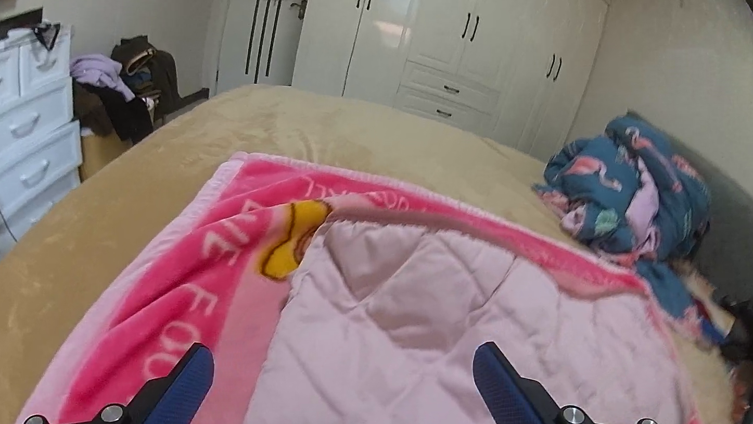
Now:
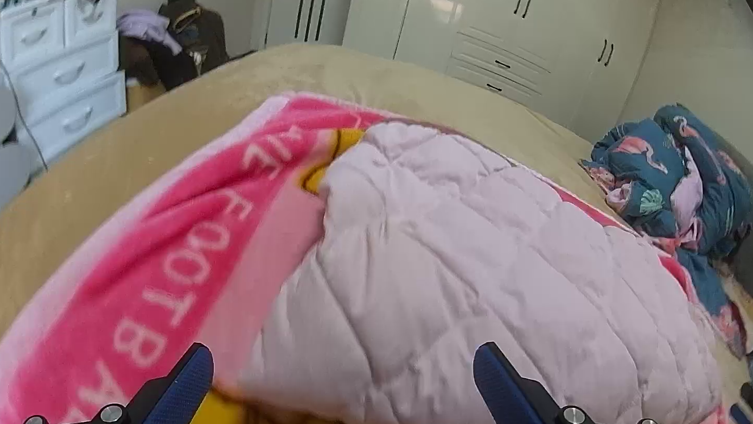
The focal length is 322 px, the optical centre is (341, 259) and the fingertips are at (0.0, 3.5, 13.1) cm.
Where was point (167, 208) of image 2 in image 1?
[136, 309]
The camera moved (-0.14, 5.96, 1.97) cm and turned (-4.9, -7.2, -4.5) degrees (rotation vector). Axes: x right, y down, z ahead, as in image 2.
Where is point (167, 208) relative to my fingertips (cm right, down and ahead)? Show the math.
Same point in image 1: (136, 309)
Lens distortion: too large to triangulate
Depth ~ 28.2 cm
Right of the camera ~ -17.2 cm
Down from the camera ~ -5.0 cm
Offset = (right, down, depth) - fingertips = (-17.2, -5.0, 28.2) - (0.0, 3.5, 13.1) = (-17.2, -8.5, 15.1) cm
Would the fingertips close on that exact spot? no
